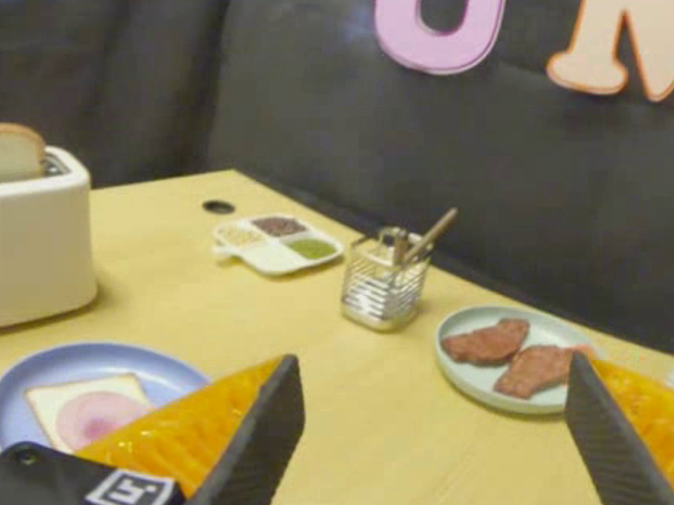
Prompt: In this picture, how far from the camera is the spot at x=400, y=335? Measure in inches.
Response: It's 24.9 inches away.

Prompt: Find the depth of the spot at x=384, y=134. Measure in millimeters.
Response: That's 910 millimeters.

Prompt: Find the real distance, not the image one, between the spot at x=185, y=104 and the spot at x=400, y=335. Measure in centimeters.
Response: Approximately 79.1 centimeters.

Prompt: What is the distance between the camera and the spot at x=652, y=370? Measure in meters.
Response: Estimated at 0.592 meters.

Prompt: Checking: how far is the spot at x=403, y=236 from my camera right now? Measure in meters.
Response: Estimated at 0.536 meters.

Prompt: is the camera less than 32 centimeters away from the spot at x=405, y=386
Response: No

